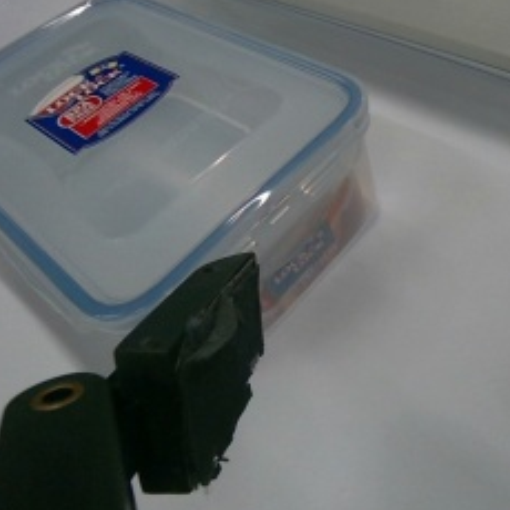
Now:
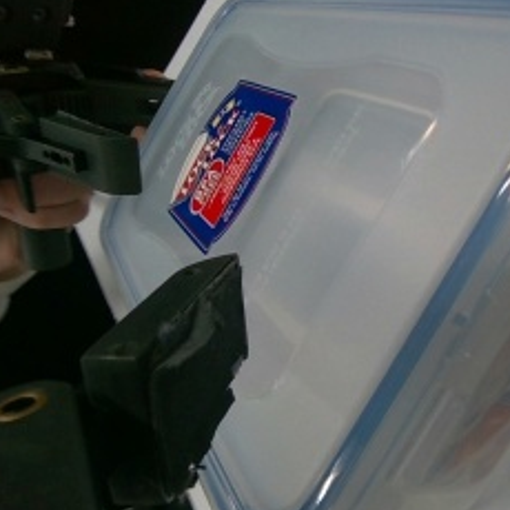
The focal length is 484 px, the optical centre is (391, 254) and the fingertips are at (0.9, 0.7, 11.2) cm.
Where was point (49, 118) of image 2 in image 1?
out of view
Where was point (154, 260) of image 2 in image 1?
out of view
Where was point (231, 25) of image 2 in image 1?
[115, 10]
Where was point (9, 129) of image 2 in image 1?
out of view
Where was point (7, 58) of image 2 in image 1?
out of view
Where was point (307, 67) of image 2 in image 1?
[187, 61]
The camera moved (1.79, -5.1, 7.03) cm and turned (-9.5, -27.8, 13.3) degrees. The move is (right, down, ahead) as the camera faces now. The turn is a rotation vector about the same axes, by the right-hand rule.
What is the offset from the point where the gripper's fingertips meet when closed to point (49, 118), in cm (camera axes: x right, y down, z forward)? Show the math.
Same point in image 1: out of view, so can't triangulate
Estimated depth ≈ 18.3 cm
Right of the camera ≈ -13.1 cm
Down from the camera ≈ -5.2 cm
From the fingertips = (right, down, depth) - fingertips = (-13.1, -5.2, 18.3) - (0.9, 0.7, 11.2) = (-14.0, -5.9, 7.1) cm
Would closing now pinch that exact spot? no
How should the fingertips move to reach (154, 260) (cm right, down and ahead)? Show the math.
Same point in image 1: out of view, so can't triangulate
Estimated depth ≈ 16.1 cm
Right of the camera = (x - centre x) · depth / focal length = (154 - 391) · 16.1 / 484 = -7.9 cm
Down from the camera = (y - centre y) · depth / focal length = (260 - 254) · 16.1 / 484 = 0.2 cm
From the fingertips = (right, down, depth) - fingertips = (-7.9, 0.2, 16.1) - (0.9, 0.7, 11.2) = (-8.8, -0.5, 4.9) cm
Would closing now pinch that exact spot? no
